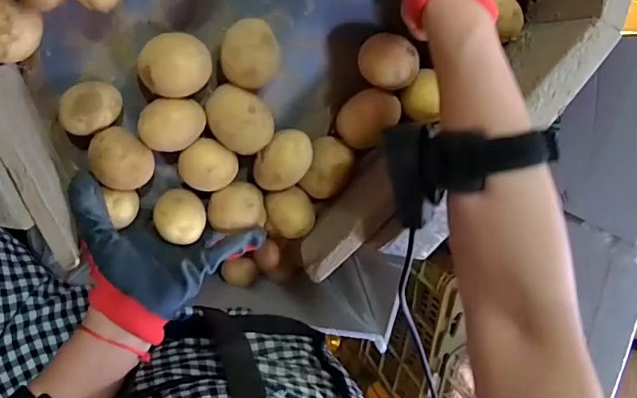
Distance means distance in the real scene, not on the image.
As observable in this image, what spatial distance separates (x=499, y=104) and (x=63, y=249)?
317 millimetres

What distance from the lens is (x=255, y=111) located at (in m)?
0.391

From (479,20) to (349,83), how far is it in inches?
7.18

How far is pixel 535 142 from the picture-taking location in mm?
284

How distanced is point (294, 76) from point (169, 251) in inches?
7.36

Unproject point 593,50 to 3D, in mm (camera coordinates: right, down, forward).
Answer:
(232, -123, 359)

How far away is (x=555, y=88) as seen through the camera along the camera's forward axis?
36.5 cm

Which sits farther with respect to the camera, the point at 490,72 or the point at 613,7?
the point at 613,7

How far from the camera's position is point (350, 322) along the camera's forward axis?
663mm

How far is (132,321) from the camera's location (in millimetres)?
358

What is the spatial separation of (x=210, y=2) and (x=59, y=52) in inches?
5.24

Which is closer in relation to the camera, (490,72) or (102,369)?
(490,72)

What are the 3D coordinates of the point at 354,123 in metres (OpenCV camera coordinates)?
(0.030, -0.063, 0.420)

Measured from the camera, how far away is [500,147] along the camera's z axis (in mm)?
278

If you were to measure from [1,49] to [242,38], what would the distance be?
187mm

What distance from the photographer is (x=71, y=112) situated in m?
0.350

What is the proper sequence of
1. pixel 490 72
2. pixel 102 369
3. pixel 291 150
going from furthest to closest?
pixel 291 150, pixel 102 369, pixel 490 72

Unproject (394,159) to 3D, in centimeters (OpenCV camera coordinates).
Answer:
(5.1, -2.7, 33.4)

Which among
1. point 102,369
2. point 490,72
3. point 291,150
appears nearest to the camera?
point 490,72

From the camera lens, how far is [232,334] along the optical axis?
0.448 m

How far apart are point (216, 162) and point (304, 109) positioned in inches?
3.79

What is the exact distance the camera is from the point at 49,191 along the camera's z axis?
0.340 metres
